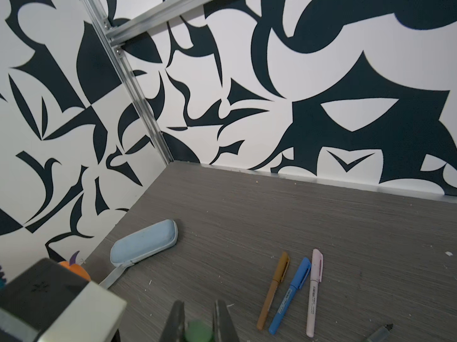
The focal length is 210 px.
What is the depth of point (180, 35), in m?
0.500
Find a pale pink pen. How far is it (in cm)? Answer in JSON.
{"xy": [317, 257], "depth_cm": 38.7}
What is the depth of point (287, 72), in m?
0.428
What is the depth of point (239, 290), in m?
0.406
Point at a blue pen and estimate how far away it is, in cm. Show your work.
Position in the image: (303, 272)
Edge pixels: (271, 333), (309, 260)
Apparent size = sqrt((309 - 271)^2 + (333 - 260)^2) = 82 px
Physical size ≈ 13.6 cm
Distance from the camera = focal length * physical size / apparent size = 210 * 13.6 / 82 = 34.8 cm
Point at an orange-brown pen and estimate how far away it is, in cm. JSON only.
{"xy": [284, 262], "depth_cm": 40.4}
